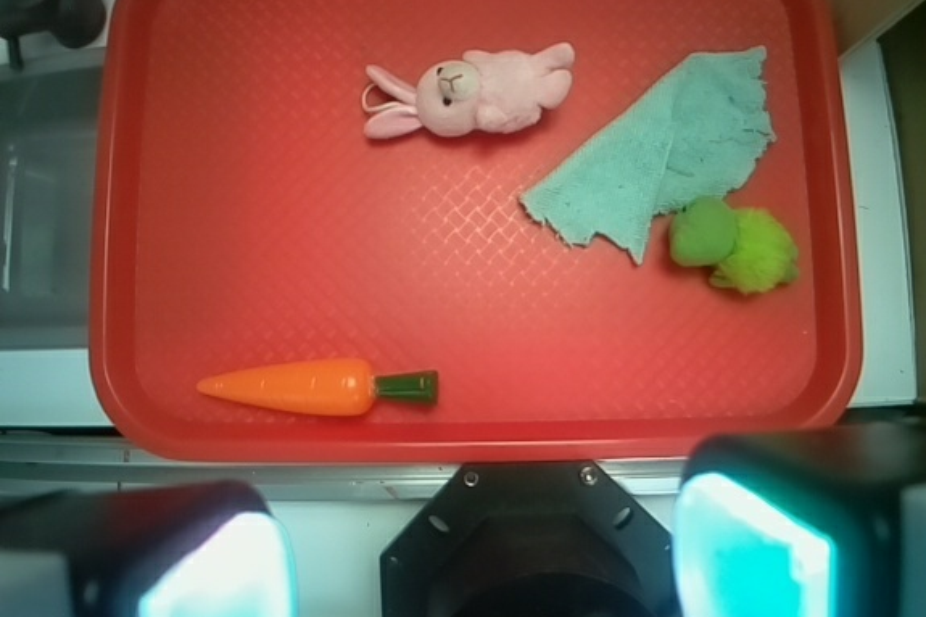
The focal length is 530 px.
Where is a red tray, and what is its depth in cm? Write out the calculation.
Position in the image: (485, 437)
Edges: (95, 197), (851, 197)
Span in the image = 851 − 95 = 756 px
Real span ≈ 41.1 cm
Distance = focal length × real span / span in the image = 530 × 41.1 / 756 = 28.8 cm
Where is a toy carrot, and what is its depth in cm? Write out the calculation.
Position in the image: (316, 389)
Edges: (197, 387), (438, 387)
Span in the image = 438 − 197 = 241 px
Real span ≈ 12.9 cm
Distance = focal length × real span / span in the image = 530 × 12.9 / 241 = 28.4 cm
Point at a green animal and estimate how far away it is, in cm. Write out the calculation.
Position in the image: (733, 247)
Edges: (670, 231), (795, 262)
Span in the image = √((795 − 670)² + (262 − 231)²) = 129 px
Real span ≈ 6.8 cm
Distance = focal length × real span / span in the image = 530 × 6.8 / 129 = 27.9 cm
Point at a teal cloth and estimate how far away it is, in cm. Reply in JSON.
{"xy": [670, 150], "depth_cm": 29.1}
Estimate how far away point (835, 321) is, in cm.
28.3
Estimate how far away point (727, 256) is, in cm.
26.6
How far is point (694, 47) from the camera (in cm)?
30.0
